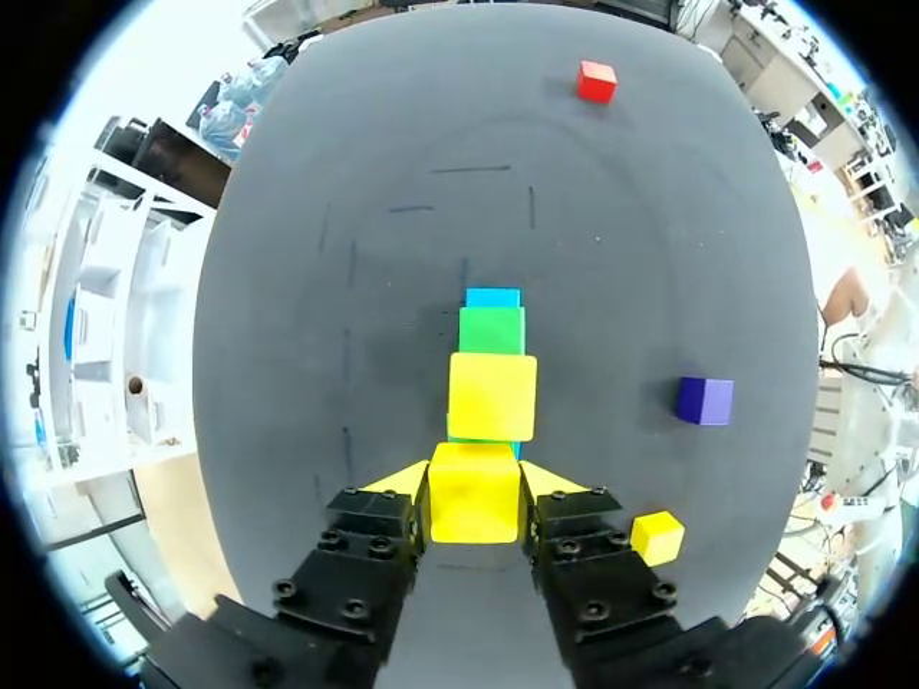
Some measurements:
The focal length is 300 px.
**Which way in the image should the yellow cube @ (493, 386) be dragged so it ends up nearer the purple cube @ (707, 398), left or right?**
right

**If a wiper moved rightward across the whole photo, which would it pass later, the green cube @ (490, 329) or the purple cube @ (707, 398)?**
the purple cube

